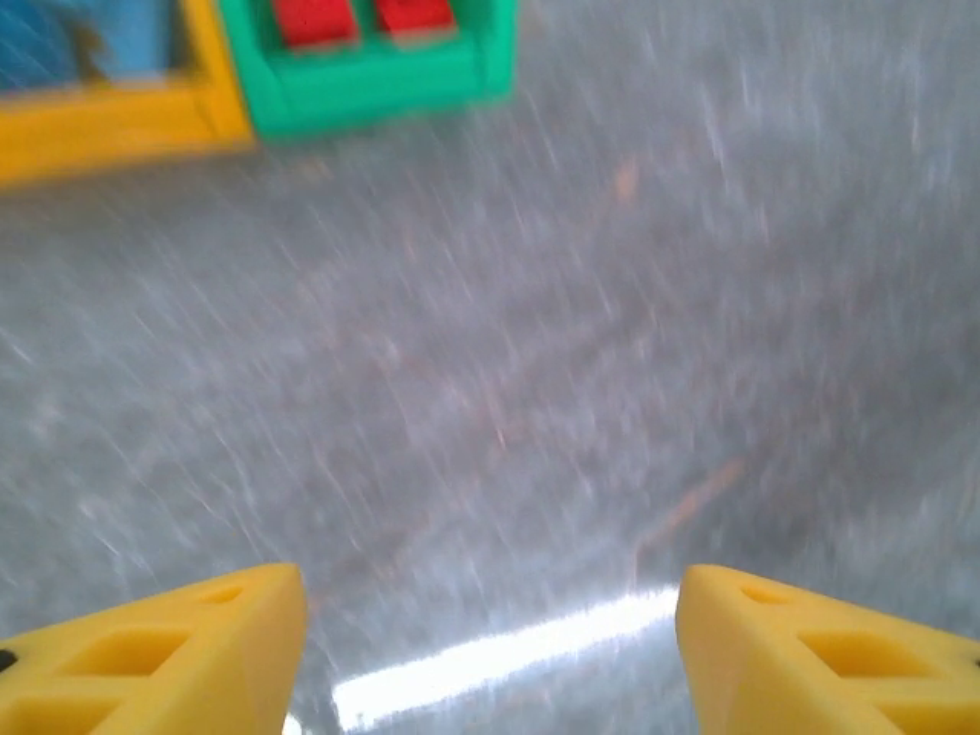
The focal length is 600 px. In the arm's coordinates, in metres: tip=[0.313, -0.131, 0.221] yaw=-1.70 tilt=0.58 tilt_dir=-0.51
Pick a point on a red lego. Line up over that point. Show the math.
Red lego: at (303, 31)
Where the gripper would land: (392, 476)
Error right in the picture ≈ -0.043 m
Error up in the picture ≈ 0.199 m
Picture right, in the arm's axes = (cos(yaw), sin(yaw)) = (cos(-1.70), sin(-1.70)) = (-0.129, -0.992)
Picture up, in the arm's axes = (-sin(yaw), cos(yaw)) = (0.992, -0.129)
Move = error right * picture right + error up * picture up = -0.043 * (-0.129, -0.992) + 0.199 * (0.992, -0.129) = (0.203, 0.017) m
Target = tip + move = (0.313, -0.131) + (0.203, 0.017) = (0.516, -0.114) m
Length of the move = sqrt(0.203^2 + 0.017^2) = 0.204 m
Lined up already (within 0.02 m)? 0.204 >= 0.02, so no
